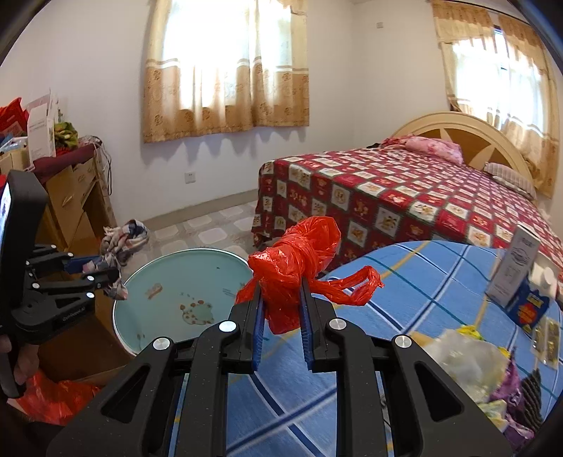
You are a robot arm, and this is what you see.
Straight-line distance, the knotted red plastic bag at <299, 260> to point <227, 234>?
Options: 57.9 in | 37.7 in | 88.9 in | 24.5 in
57.9 in
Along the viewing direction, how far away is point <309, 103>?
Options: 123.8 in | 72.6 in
72.6 in
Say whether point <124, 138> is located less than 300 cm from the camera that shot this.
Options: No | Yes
Yes
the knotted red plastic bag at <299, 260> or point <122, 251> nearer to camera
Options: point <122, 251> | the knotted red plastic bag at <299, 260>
the knotted red plastic bag at <299, 260>
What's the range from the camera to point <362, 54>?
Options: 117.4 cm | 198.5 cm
198.5 cm
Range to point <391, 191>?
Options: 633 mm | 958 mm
633 mm
